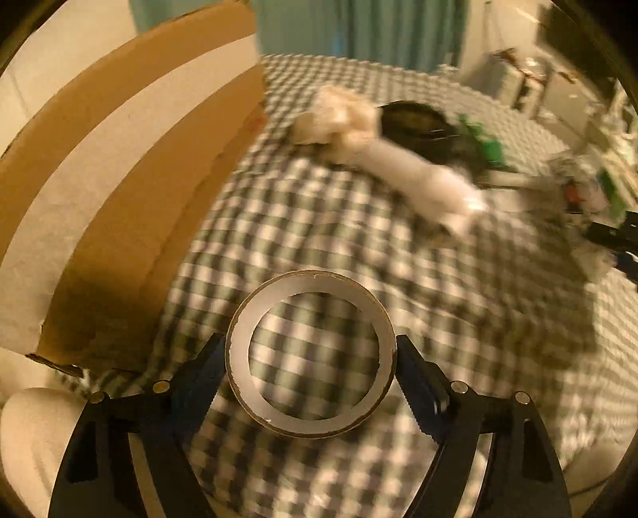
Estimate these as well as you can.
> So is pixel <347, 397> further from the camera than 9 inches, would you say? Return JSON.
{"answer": false}
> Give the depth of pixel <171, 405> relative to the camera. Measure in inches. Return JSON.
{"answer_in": 2.4}
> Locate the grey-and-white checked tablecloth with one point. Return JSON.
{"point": [359, 239]}
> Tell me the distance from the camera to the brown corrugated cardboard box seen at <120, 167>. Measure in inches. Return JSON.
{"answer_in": 3.3}
